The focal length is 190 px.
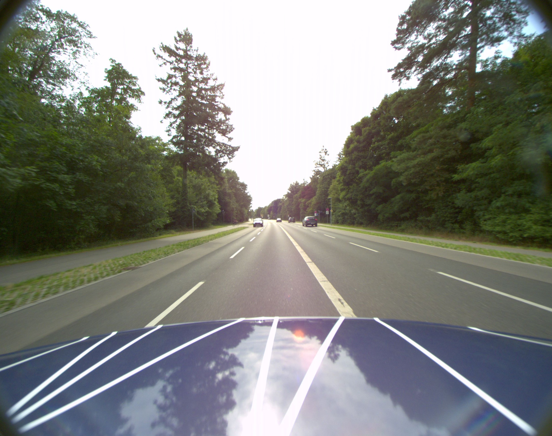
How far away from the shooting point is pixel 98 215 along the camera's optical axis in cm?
1156

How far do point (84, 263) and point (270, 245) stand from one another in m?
8.53

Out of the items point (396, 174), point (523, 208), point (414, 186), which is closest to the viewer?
point (523, 208)

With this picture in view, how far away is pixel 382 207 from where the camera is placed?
22382 millimetres

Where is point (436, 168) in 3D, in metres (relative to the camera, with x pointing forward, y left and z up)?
(14.47, -11.89, 3.88)

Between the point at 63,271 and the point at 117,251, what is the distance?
455 centimetres

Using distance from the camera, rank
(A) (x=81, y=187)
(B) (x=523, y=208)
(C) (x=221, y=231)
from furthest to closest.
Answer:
(C) (x=221, y=231)
(A) (x=81, y=187)
(B) (x=523, y=208)

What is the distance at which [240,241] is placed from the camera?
47.6ft

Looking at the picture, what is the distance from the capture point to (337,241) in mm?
12655

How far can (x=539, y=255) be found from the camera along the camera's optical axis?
7.85 metres

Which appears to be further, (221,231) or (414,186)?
(221,231)

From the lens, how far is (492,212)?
11.3 meters

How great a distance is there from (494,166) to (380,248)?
8.21 meters

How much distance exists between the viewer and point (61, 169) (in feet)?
31.5

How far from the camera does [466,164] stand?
14.1m

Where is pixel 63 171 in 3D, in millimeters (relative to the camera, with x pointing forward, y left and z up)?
(9822, 10804, 2442)

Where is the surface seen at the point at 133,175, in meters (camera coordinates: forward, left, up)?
(12.51, 9.28, 2.85)

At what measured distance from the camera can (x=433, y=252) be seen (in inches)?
321

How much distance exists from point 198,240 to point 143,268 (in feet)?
28.0

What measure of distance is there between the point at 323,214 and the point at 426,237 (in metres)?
47.3

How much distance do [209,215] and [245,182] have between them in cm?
4339

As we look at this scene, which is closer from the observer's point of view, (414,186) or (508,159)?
(508,159)

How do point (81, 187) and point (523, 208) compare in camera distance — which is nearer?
point (523, 208)
